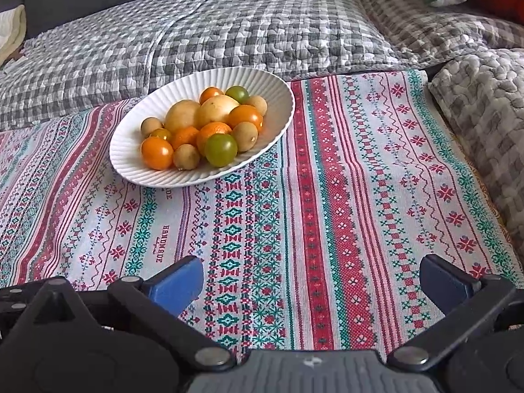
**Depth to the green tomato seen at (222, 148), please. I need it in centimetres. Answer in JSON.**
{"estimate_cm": 29.0}

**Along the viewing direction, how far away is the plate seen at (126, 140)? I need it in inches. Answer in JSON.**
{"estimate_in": 13.6}

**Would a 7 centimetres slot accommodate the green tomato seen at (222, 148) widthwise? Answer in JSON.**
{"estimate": true}

